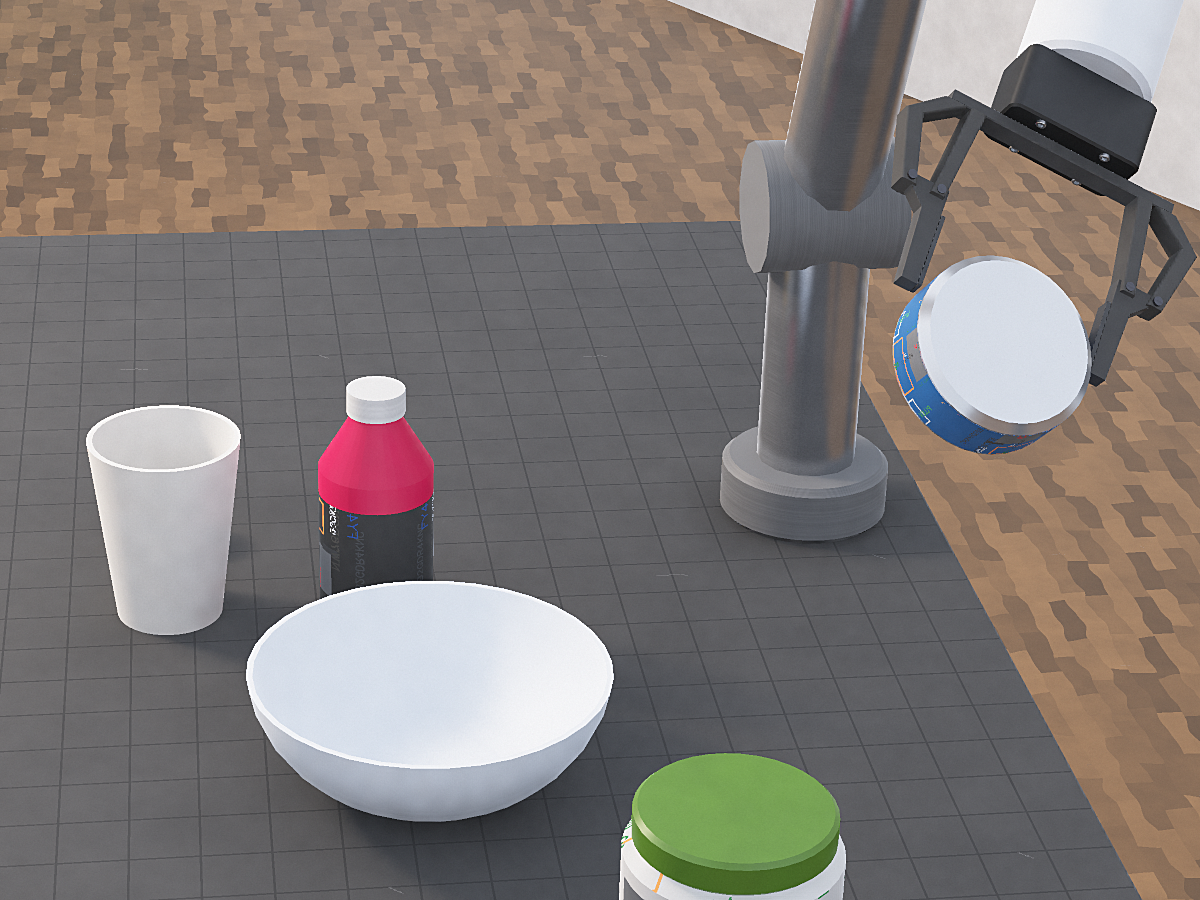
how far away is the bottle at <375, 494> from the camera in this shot approx. 1.41 meters
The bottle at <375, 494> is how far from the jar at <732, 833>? approx. 0.39 meters
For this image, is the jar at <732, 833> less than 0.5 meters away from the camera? no
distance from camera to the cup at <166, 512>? approx. 1.43 meters
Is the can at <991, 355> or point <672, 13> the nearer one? the can at <991, 355>
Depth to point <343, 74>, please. approx. 4.44 meters
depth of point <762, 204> approx. 1.52 meters
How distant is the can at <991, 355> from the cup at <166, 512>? approx. 0.45 meters
